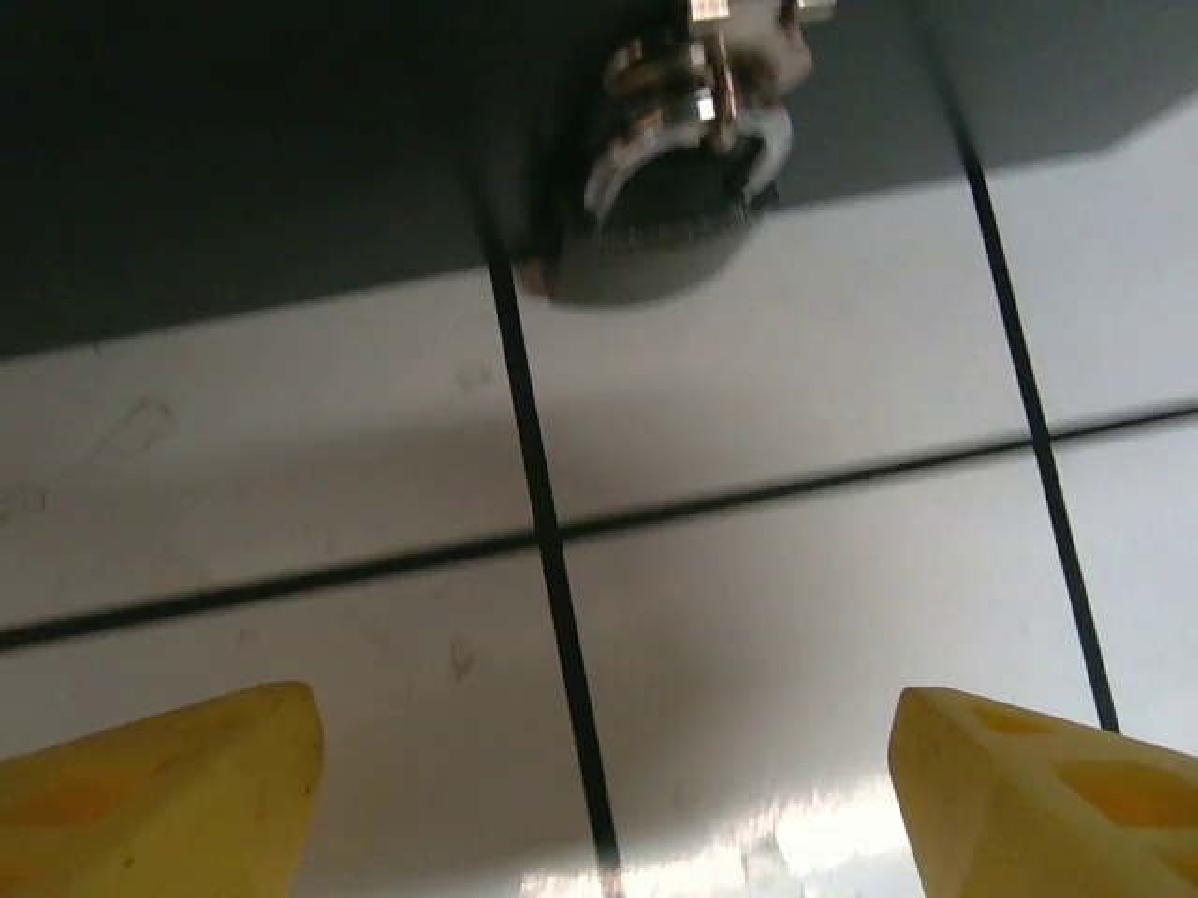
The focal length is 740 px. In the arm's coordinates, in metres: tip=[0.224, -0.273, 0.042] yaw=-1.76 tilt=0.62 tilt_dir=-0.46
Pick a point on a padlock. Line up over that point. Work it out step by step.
Padlock: pixel (684, 167)
Going straight down, the gripper lands at: (567, 676)
Gap right in the image ~ 0.009 m
Gap up in the image ~ 0.071 m
Image right, in the arm's axes = (cos(yaw), sin(yaw)) = (cos(-1.76), sin(-1.76)) = (-0.188, -0.982)
Image up, in the arm's axes = (-sin(yaw), cos(yaw)) = (0.982, -0.188)
Move = gap right * image right + gap up * image up = 0.009 * (-0.188, -0.982) + 0.071 * (0.982, -0.188) = (0.068, -0.022) m
Goal = tip + move = (0.224, -0.273) + (0.068, -0.022) = (0.292, -0.295) m
Length of the move = sqrt(0.068**2 + (-0.022)**2) = 0.071 m
Lined up already (within 0.02 m)? 0.071 >= 0.02, so no
